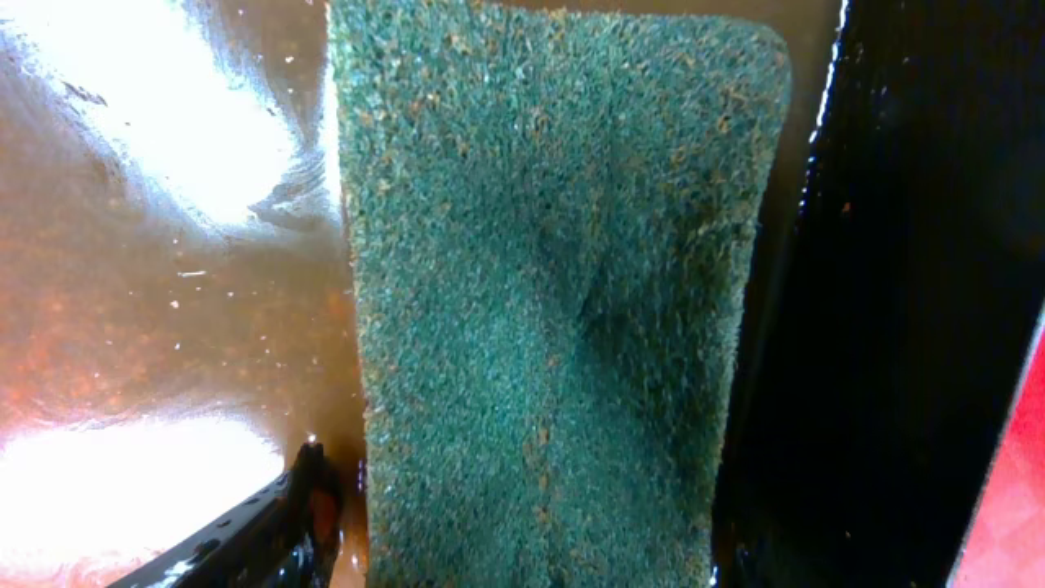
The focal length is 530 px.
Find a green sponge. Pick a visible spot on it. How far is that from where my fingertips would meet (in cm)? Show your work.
Where the fingertips would meet: at (518, 483), depth ~ 9.5 cm
Green sponge: at (555, 294), depth ~ 9.6 cm
Forward = object depth - fingertip depth = 9.6 - 9.5 = 0.1 cm
Right of the fingertips ~ 0.7 cm
Down from the fingertips ~ -3.4 cm
Total distance = sqrt(forward**2 + right**2 + down**2) = sqrt(0.1**2 + 0.7**2 + (-3.4)**2) = 3.5 cm
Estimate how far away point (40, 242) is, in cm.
8.1
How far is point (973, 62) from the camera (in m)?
0.068
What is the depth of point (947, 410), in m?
0.069
